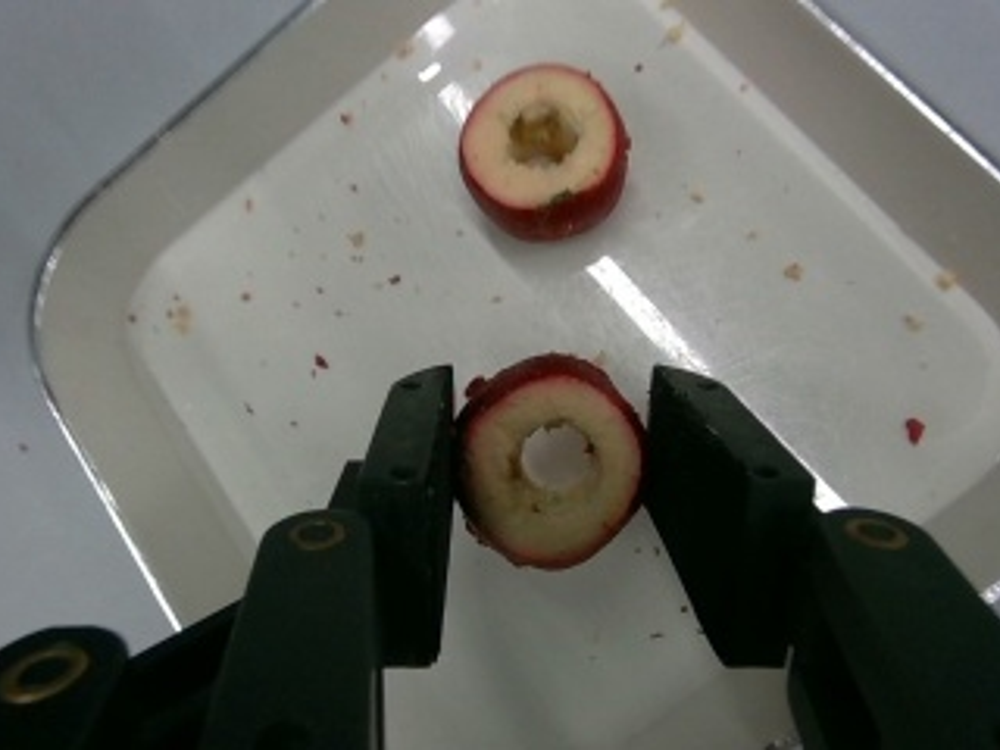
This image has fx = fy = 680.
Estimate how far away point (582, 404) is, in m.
0.083
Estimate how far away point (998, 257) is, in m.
0.106
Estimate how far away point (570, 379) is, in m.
0.084
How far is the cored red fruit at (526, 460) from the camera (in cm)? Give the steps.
True span: about 2.3 cm
Endpoints: (460, 460), (642, 460)
Span in pixels = 642 - 460 = 182 px
Depth = focal length * true span / span in pixels = 680 * 2.3 / 182 = 8.6 cm
